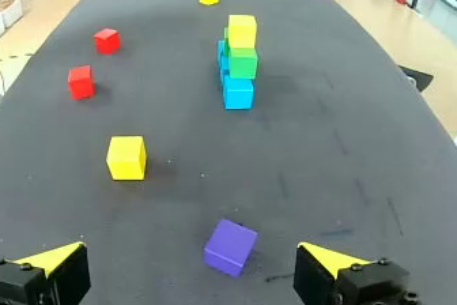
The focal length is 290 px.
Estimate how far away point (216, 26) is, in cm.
48.9
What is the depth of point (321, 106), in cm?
34.0
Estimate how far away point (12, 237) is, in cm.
22.1
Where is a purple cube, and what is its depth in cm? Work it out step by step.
Pixel: (230, 245)
Opposite edges: (209, 237), (248, 257)
Size in the image = √((248 − 209)² + (257 − 237)²) = 44 px
Actual size ≈ 3.1 cm
Depth = focal length × actual size / size in the image = 290 × 3.1 / 44 = 20.4 cm
